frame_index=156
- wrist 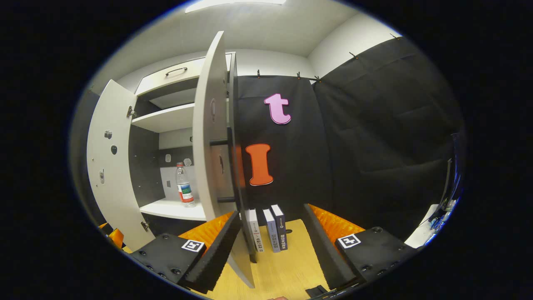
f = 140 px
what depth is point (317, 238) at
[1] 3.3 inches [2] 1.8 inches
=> 1
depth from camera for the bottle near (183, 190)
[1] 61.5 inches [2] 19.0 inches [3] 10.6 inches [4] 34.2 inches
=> 2
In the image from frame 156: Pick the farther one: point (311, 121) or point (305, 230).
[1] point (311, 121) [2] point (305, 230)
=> 1
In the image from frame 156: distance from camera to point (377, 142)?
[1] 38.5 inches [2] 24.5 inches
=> 2
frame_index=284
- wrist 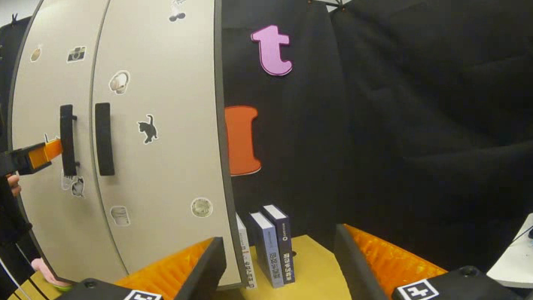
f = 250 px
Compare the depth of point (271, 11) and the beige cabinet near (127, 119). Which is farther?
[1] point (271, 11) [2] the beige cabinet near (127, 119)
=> 1
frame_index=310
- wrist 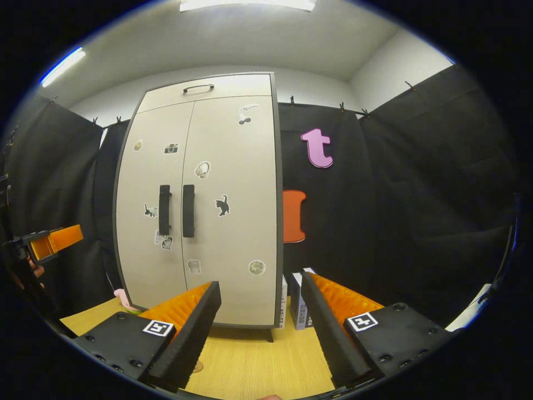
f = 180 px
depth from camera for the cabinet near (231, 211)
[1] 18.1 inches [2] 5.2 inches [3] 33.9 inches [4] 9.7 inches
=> 1
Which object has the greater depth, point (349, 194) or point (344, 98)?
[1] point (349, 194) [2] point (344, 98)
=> 2
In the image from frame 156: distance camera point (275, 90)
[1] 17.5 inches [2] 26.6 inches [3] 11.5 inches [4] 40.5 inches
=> 4
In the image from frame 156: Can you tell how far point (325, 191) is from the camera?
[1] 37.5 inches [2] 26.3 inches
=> 1
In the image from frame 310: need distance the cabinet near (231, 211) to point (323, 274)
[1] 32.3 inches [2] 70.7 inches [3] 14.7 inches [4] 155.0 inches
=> 1
